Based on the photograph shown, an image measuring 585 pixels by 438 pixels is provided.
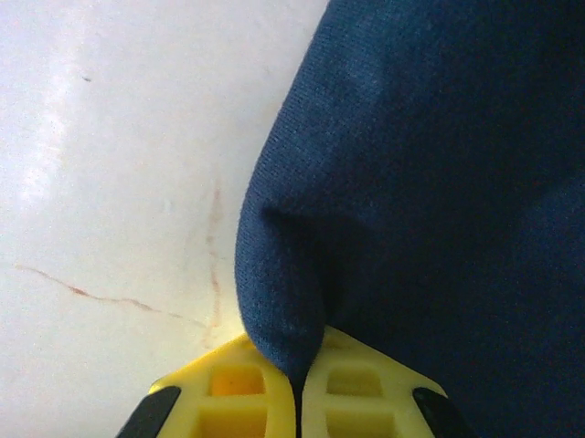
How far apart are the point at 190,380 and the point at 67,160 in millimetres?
57

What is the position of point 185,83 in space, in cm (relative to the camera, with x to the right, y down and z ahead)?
(-2.4, -3.0, 8.0)

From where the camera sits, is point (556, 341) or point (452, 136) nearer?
point (452, 136)

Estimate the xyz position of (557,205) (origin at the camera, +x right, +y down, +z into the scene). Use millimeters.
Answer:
(68, -3, 90)

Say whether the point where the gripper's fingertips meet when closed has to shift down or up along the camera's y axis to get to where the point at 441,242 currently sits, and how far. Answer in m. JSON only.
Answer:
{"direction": "up", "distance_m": 0.028}

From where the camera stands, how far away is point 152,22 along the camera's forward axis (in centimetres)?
7.6

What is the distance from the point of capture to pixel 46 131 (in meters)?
0.081

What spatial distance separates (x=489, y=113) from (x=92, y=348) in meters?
0.114

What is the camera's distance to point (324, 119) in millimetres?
76

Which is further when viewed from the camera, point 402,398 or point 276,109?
point 276,109

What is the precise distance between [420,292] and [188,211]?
6.3cm

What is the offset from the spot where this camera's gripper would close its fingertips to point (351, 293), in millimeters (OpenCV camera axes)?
(14, -15, -3)

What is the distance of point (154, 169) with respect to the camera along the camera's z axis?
0.276 ft

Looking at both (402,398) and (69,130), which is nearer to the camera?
(402,398)

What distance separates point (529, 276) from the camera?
95mm

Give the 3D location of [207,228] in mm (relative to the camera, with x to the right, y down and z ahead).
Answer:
(-20, 2, 88)

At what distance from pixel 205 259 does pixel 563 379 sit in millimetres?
107

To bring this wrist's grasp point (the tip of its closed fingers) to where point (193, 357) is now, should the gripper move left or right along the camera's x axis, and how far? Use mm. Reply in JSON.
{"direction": "left", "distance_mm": 28}

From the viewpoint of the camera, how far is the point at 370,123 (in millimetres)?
75

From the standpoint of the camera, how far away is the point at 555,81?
80 millimetres

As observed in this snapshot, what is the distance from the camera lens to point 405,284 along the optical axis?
3.67 inches

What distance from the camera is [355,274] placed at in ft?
0.294

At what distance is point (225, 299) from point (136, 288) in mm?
23

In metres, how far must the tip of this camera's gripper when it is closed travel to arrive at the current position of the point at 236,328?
0.017
